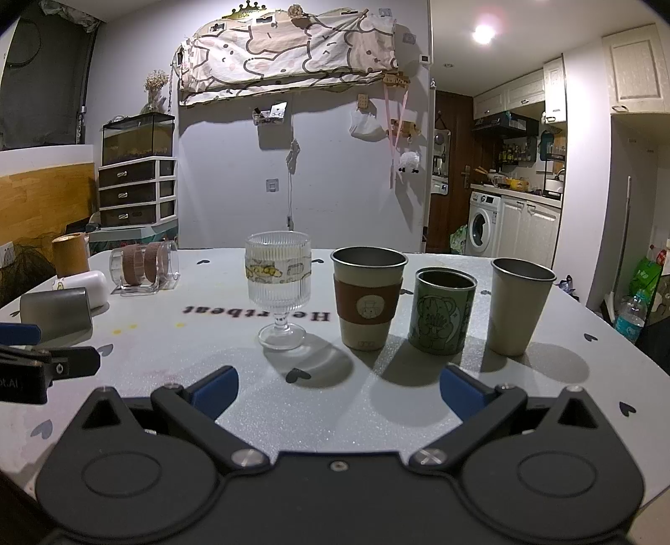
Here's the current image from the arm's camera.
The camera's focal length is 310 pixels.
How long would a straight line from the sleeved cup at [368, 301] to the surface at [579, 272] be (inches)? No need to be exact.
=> 71
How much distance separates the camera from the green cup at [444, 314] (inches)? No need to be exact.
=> 13
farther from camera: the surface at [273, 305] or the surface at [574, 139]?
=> surface at [574, 139]
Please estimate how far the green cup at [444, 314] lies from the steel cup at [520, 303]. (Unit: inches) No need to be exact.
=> 4
